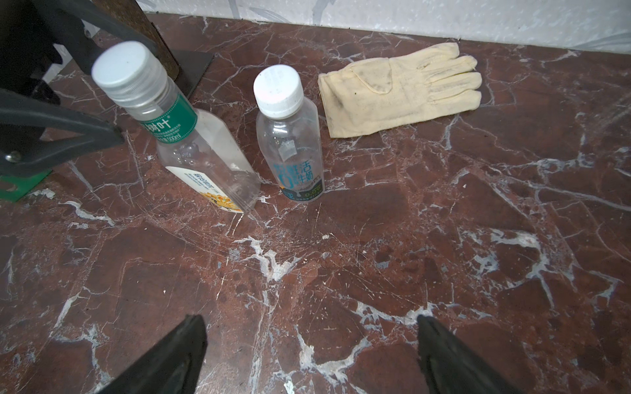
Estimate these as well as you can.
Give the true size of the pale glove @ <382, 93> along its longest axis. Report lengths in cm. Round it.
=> About 24 centimeters
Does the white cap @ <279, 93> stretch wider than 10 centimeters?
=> No
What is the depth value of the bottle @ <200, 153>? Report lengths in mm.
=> About 208 millimeters
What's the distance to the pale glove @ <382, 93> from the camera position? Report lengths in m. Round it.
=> About 0.37 meters
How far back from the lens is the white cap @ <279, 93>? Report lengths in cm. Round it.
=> About 18 centimeters
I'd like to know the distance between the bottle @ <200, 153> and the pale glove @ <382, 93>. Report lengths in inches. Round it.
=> About 12 inches
